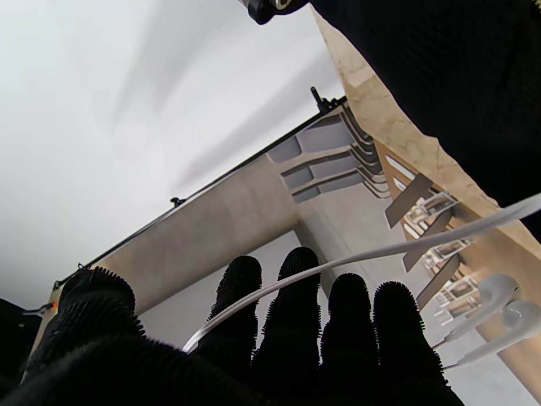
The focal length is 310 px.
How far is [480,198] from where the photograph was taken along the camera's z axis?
0.480m

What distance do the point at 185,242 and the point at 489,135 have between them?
0.920 m

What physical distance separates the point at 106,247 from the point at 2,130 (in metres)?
0.765

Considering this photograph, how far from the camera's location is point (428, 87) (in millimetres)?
88

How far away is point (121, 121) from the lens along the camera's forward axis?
1.455m

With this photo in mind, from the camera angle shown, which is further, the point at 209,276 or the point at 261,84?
the point at 261,84

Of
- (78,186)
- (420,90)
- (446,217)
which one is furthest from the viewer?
(78,186)

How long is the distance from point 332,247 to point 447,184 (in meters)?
0.257

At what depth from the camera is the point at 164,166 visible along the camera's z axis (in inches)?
63.84

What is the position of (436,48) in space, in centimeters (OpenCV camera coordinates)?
(4.4, -4.1, 8.2)

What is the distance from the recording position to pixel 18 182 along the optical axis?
1517mm

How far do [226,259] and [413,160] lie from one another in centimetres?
50.8

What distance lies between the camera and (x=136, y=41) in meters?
1.292

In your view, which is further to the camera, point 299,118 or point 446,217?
point 299,118

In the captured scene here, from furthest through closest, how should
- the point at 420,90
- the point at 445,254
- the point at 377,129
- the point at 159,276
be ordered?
the point at 159,276 → the point at 377,129 → the point at 445,254 → the point at 420,90

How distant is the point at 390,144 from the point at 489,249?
324mm

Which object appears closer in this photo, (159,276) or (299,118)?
(159,276)

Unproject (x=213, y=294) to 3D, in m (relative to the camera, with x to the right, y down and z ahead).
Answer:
(-0.136, 0.220, 0.737)

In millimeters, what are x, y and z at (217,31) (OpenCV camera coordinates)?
(-222, -718, 1329)

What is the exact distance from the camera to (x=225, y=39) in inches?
53.18

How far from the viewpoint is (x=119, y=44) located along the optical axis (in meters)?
1.288

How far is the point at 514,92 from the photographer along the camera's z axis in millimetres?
75

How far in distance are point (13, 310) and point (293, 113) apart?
2158mm
